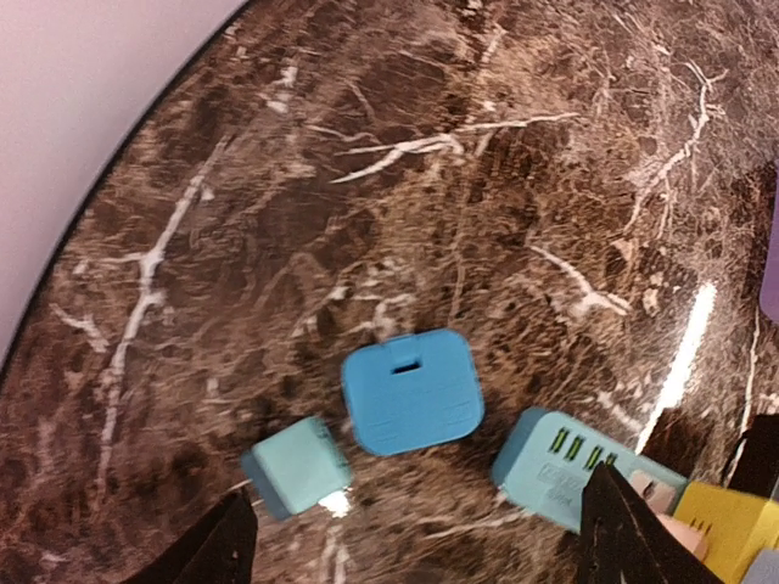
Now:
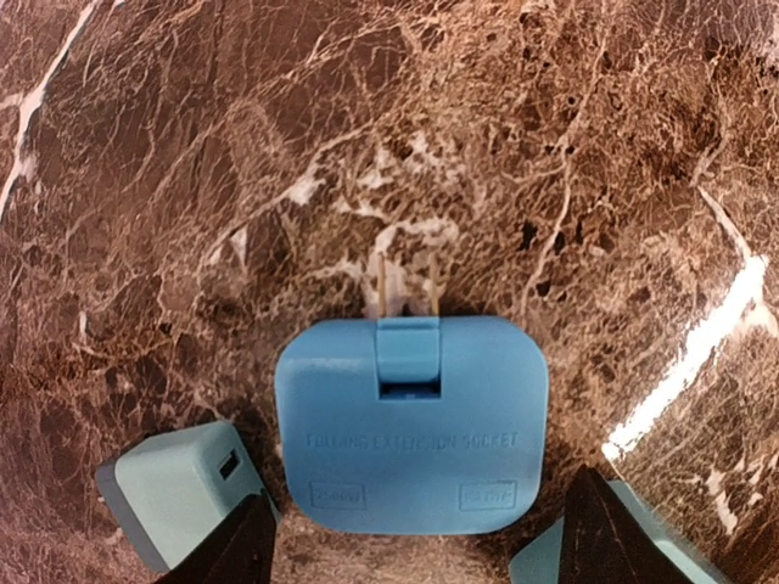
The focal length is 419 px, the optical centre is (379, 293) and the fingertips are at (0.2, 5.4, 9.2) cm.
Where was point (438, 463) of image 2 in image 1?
[428, 400]
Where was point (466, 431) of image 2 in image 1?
[437, 381]
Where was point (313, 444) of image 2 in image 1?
[368, 404]
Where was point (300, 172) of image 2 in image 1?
[334, 284]
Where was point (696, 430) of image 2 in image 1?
[574, 369]
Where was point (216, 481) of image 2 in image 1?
[319, 437]
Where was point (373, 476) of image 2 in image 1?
[399, 414]
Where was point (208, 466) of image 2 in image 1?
[313, 431]
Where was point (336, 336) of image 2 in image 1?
[368, 351]
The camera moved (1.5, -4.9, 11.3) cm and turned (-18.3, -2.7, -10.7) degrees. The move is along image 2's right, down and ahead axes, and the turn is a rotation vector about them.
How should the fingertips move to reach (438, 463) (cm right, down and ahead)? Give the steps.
In image 1: (428, 400)
Lens distortion: small
Without the rotation = (428, 400) rotated by (18.3, 2.7, 10.7) degrees = (438, 274)
Parallax in y = 274 − 463 = -189 px
Pixels from centre = 274 − 293 = -19 px
Depth = (focal length × move down − pixels from centre × move ahead) ÷ parallax = (419 × (-4.9) − (-19) × 11.3) ÷ (-189) = (-2053.1 − (-214.7)) ÷ (-189) = -1838.4 ÷ (-189) = 9.7 cm
Right of the camera ≈ 1.5 cm
Down from the camera ≈ 4.2 cm
Offset = (right, down, depth) − fingertips = (1.5, 4.2, 9.7) − (0.2, 5.4, 9.2) = (1.3, -1.2, 0.5) cm
If I closed now, would that point be between the fingertips? maybe
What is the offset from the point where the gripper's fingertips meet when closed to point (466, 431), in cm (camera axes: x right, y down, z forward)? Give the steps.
In image 1: (437, 381)
Lens distortion: small
Without the rotation = (437, 381) rotated by (18.3, 2.7, 10.7) degrees = (451, 258)
Parallax in y = 258 − 431 = -173 px
Pixels from centre = 258 − 293 = -35 px
Depth = (focal length × move down − pixels from centre × move ahead) ÷ parallax = (419 × (-4.9) − (-35) × 11.3) ÷ (-173) = (-2053.1 − (-395.5)) ÷ (-173) = -1657.6 ÷ (-173) = 9.6 cm
Right of the camera ≈ 2.1 cm
Down from the camera ≈ 3.3 cm
Offset = (right, down, depth) − fingertips = (2.1, 3.3, 9.6) − (0.2, 5.4, 9.2) = (1.9, -2.1, 0.4) cm
If I closed now, would that point be between the fingertips? maybe
